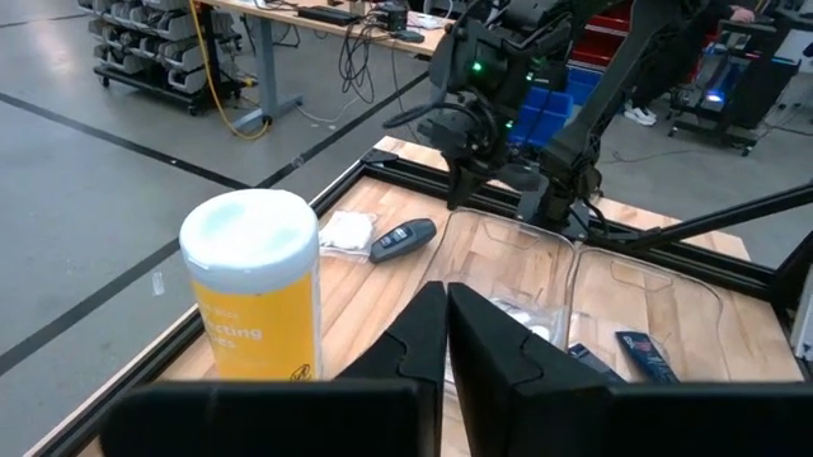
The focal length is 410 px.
Question: Tell me how far into the scene the white lid sits, measured from the camera. (in cm) Format: JSON
Answer: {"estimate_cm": 31.9}

Question: Give your best guess for how wide the white lid is. (in cm) Format: JSON
Answer: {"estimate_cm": 10.2}

